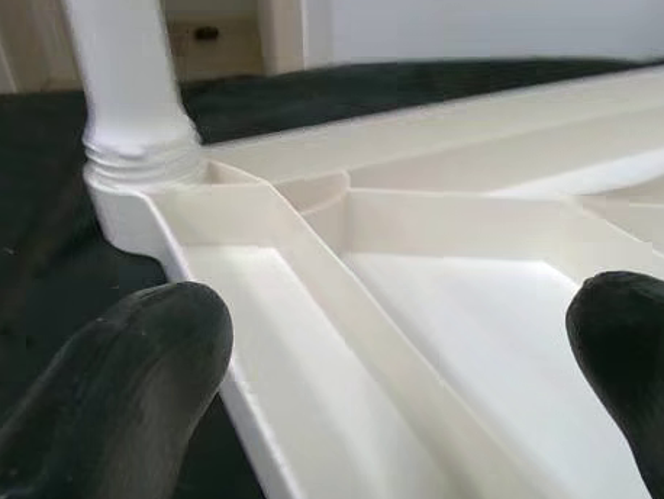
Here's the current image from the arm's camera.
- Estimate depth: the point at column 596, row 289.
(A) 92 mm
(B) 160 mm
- (A)
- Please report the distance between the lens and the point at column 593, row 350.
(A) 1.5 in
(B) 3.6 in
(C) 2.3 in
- (B)
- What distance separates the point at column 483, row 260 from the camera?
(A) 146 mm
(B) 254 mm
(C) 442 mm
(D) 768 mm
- (B)
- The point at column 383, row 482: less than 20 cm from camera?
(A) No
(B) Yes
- (B)
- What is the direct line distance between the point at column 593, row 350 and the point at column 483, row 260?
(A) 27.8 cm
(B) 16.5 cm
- (B)
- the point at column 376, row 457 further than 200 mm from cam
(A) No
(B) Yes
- (A)
